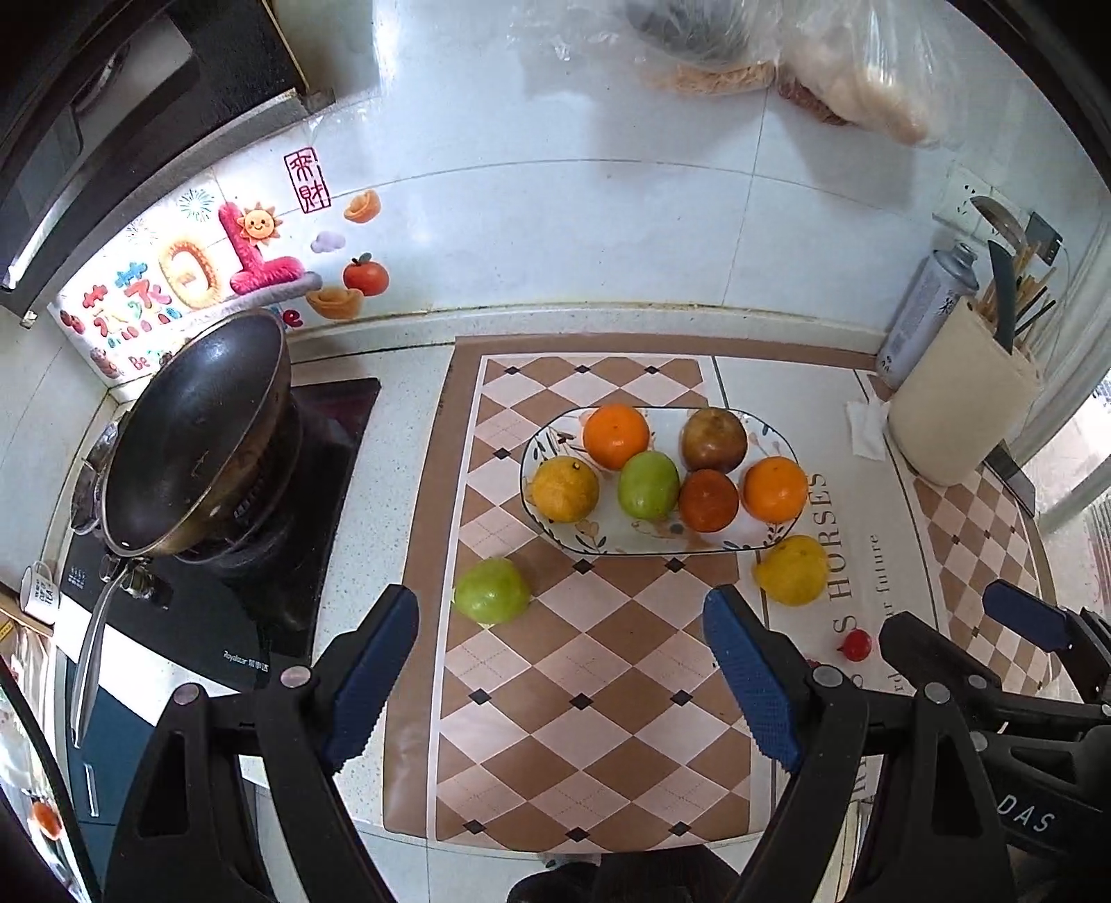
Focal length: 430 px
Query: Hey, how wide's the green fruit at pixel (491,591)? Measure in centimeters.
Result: Around 6 cm.
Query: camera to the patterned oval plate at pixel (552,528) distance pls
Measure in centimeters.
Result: Around 36 cm.
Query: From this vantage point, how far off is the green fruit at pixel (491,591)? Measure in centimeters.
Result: Around 32 cm.
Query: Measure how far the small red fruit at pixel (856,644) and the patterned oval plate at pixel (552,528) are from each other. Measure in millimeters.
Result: Around 304 mm.
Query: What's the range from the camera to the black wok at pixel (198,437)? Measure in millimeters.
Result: Around 393 mm.
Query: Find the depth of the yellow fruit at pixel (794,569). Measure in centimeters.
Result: Around 30 cm.
